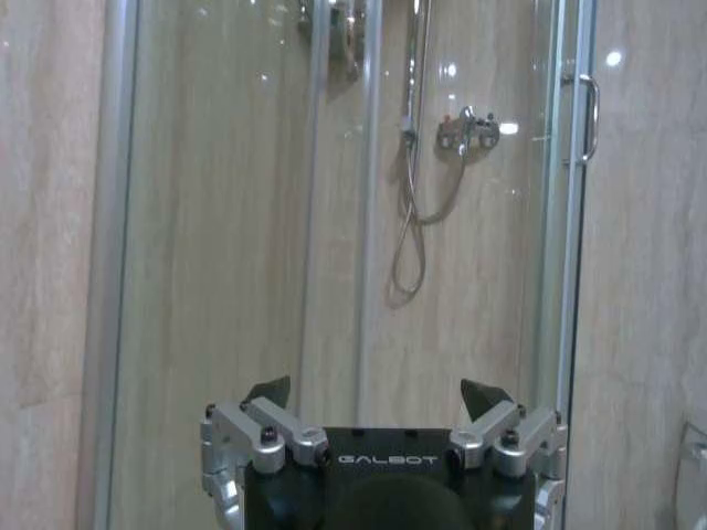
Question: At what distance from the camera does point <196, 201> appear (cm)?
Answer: 68 centimetres

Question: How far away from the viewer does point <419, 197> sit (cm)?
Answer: 126 centimetres

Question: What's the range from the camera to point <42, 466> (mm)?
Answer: 547 millimetres

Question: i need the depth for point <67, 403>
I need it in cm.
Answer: 58 centimetres

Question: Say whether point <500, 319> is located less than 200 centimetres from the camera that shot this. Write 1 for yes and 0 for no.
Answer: 1

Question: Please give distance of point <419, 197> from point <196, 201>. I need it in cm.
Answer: 79 centimetres

